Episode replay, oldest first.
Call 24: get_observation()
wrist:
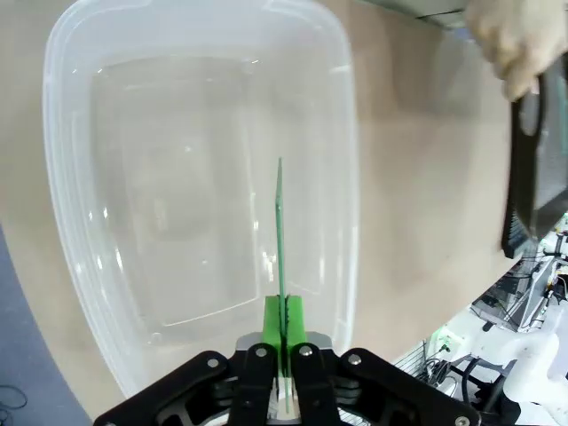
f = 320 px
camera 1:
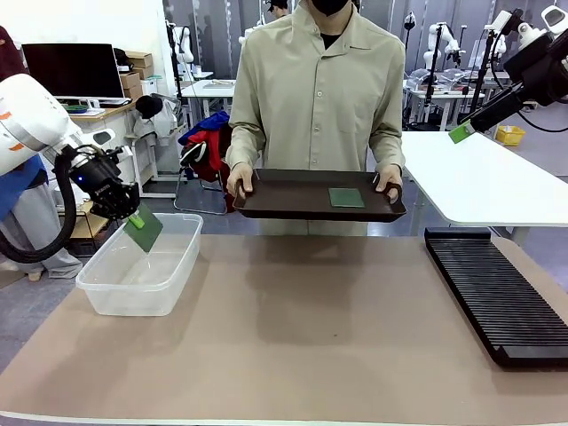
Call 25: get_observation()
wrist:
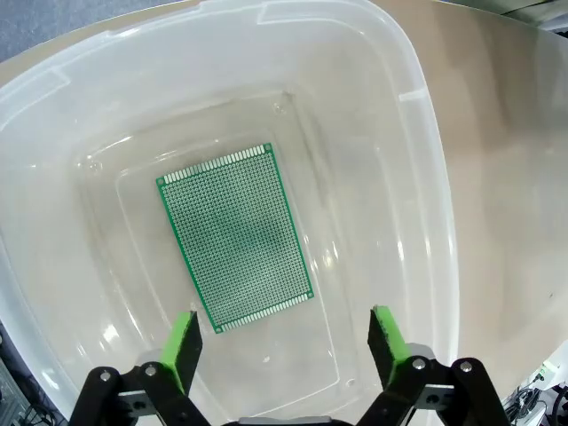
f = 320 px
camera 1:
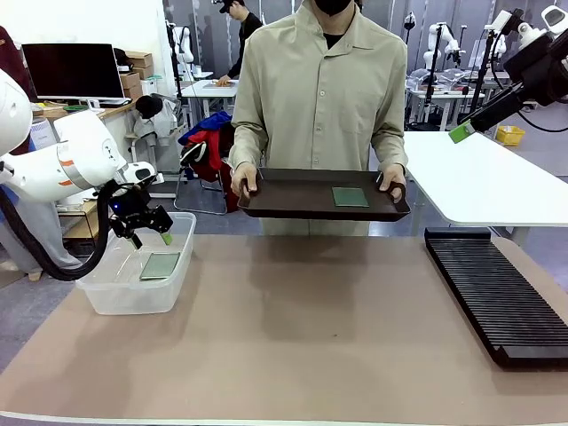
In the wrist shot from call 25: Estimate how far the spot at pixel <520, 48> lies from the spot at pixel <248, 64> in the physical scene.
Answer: 331 mm
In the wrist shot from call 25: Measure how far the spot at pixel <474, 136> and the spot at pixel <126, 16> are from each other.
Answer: 309 mm
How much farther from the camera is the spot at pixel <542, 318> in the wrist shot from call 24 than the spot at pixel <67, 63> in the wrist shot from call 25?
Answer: 1550 mm
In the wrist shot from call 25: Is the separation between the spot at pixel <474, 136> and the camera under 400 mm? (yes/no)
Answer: yes
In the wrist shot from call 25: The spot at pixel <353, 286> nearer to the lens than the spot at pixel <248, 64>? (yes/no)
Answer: no
